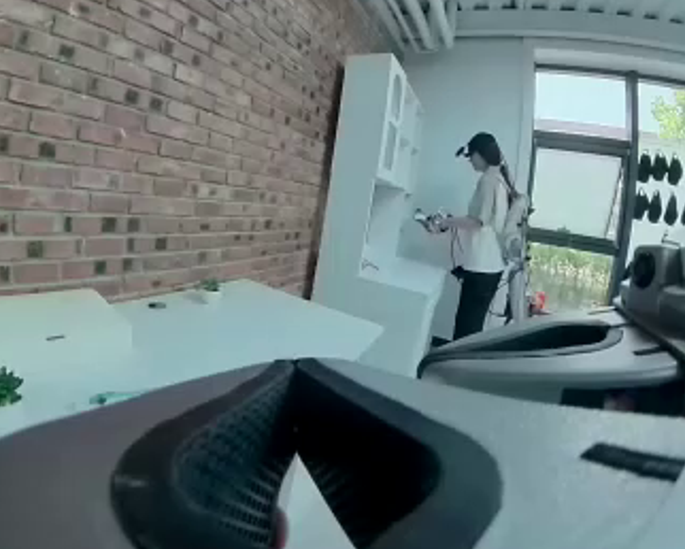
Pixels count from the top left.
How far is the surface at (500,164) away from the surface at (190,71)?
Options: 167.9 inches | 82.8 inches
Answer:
82.8 inches
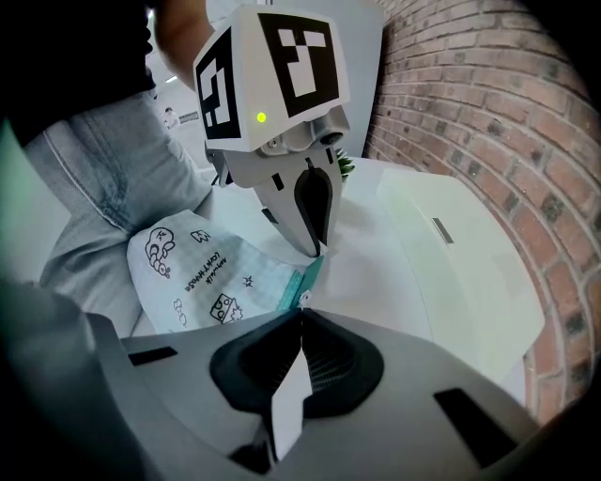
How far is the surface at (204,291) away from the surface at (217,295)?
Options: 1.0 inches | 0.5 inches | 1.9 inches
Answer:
0.5 inches
